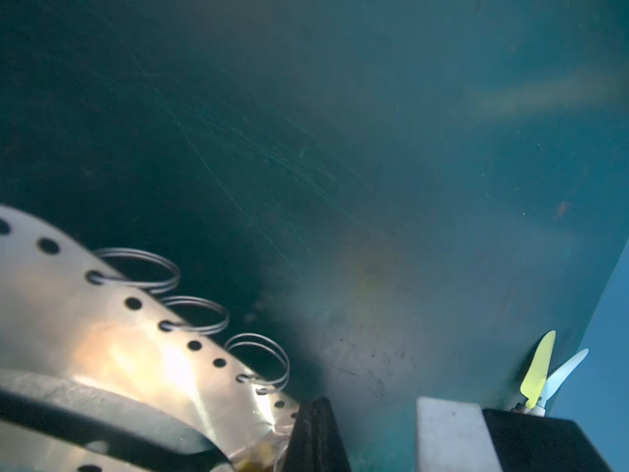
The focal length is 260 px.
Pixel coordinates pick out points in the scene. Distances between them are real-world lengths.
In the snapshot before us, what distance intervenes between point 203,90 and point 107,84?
2.6cm

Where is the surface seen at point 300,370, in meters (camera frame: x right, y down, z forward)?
(-0.007, 0.069, 0.139)

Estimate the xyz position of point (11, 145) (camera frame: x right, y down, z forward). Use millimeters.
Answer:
(-81, -23, 72)

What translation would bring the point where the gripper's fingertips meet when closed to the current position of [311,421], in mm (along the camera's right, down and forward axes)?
(0, -5, -14)

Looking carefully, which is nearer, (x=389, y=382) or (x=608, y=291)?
(x=389, y=382)

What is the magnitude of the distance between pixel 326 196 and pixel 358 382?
0.115 m

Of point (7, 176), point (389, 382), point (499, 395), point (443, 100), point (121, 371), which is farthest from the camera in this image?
point (499, 395)

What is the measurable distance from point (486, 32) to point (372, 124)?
0.089 metres

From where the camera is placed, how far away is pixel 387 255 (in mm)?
152

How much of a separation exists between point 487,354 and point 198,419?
0.875ft

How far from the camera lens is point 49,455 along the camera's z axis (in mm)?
88

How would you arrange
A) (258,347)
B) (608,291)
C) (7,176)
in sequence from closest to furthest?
(7,176), (258,347), (608,291)

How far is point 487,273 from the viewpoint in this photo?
0.215 meters

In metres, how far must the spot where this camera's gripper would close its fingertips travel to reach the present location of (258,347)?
0.042

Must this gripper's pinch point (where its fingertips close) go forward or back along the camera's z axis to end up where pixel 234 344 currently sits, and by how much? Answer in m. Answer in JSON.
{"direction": "forward", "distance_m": 0.026}

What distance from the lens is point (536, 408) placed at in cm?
32.4

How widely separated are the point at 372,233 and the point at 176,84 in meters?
0.103

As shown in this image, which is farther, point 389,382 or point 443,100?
point 389,382

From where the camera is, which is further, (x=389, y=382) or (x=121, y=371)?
(x=389, y=382)

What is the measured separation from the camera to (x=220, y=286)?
0.354 feet

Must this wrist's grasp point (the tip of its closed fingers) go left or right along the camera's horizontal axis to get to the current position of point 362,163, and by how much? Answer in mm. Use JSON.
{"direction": "right", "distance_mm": 24}

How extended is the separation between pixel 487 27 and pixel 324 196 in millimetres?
129

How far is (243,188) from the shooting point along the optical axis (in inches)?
4.12

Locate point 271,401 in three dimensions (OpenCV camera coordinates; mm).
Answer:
(-22, 81, 132)

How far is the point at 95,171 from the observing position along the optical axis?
0.082 m

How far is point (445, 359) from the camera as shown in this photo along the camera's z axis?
0.704 feet

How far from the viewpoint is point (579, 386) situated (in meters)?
0.419
